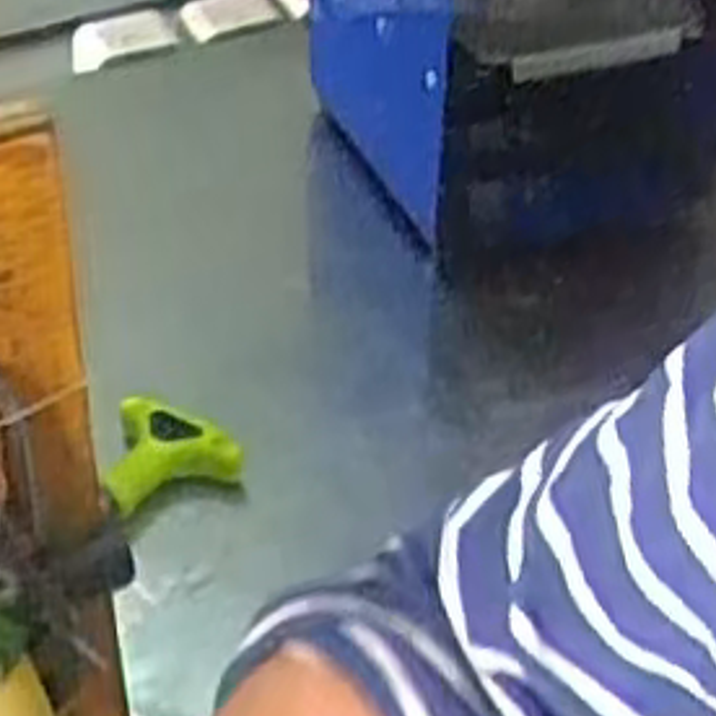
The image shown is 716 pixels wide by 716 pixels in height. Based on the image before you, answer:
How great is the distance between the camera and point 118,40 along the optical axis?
121.8cm

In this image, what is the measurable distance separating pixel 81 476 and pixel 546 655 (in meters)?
0.156

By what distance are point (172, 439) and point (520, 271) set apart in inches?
11.60

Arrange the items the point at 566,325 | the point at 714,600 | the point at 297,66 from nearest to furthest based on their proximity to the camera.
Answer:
the point at 714,600, the point at 566,325, the point at 297,66

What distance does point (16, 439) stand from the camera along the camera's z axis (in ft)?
1.455

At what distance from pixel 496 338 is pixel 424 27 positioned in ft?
0.782

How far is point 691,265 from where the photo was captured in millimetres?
1067

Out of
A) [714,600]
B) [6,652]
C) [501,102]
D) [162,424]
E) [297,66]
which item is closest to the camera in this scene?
[714,600]

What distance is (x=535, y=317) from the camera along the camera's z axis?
3.387 ft

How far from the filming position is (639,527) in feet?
1.229

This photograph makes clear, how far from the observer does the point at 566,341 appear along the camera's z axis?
1.050 meters

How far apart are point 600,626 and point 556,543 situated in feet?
0.077

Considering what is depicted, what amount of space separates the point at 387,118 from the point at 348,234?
0.109 meters

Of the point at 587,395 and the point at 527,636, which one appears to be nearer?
the point at 527,636

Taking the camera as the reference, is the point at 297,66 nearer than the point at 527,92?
No

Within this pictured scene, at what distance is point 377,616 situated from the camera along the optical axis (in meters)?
0.416

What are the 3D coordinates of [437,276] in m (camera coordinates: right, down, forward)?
(0.050, -0.052, 0.998)

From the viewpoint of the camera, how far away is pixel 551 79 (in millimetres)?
945

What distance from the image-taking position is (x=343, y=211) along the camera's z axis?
106.4cm

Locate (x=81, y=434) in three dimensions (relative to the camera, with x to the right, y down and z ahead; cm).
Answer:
(-8.4, 2.3, 46.6)

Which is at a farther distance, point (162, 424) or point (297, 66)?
point (297, 66)

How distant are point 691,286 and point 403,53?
25.7 centimetres

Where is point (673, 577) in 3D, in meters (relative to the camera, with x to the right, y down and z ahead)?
(0.073, 0.051, 0.370)
